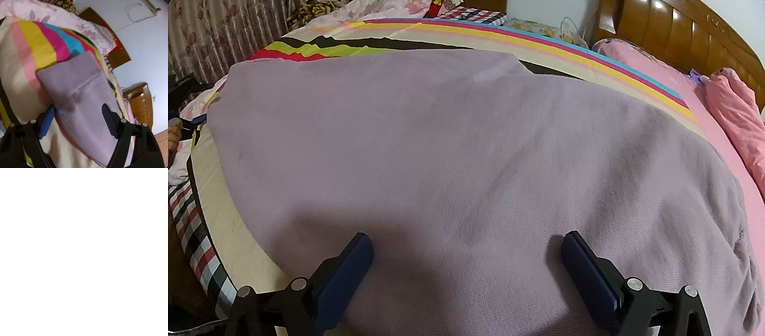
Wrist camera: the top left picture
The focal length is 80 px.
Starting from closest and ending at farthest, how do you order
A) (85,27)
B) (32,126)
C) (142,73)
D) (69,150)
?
(32,126) < (69,150) < (85,27) < (142,73)

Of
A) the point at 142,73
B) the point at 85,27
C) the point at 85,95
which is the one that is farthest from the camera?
the point at 142,73

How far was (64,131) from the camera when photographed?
0.330ft

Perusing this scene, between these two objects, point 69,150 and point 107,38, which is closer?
point 69,150

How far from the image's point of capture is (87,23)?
0.999m

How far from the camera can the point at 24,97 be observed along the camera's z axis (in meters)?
0.082

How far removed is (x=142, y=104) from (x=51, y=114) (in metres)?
2.011

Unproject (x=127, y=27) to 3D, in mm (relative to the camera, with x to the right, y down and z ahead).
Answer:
(895, -1120, 1136)

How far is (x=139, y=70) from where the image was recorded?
1.379 m

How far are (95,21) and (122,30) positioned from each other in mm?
576

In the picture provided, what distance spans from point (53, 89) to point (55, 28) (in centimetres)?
18.1

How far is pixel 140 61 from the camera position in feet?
4.284

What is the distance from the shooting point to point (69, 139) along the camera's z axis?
9.9cm

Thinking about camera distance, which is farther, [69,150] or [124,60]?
[124,60]

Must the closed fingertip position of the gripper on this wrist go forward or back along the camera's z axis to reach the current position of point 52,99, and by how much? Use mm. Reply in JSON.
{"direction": "back", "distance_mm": 20}

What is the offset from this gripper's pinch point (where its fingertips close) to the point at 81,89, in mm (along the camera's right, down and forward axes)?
(4, -27, 11)

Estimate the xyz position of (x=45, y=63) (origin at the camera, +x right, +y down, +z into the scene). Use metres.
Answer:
(-0.061, -0.034, 0.114)

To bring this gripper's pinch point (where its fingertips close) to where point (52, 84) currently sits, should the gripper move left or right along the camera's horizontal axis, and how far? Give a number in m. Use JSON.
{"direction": "left", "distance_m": 0.037}

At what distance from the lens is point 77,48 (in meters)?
0.194

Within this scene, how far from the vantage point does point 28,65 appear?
9.1 centimetres

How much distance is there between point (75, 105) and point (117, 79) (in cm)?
171.7

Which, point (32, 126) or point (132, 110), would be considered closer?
point (32, 126)

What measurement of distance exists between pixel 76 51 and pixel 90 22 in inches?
51.44

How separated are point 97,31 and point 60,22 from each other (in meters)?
0.893

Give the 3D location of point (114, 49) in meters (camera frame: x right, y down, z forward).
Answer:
(0.564, -0.635, 1.303)

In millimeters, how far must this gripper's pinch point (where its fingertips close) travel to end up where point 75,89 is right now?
29

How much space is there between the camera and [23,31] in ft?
0.306
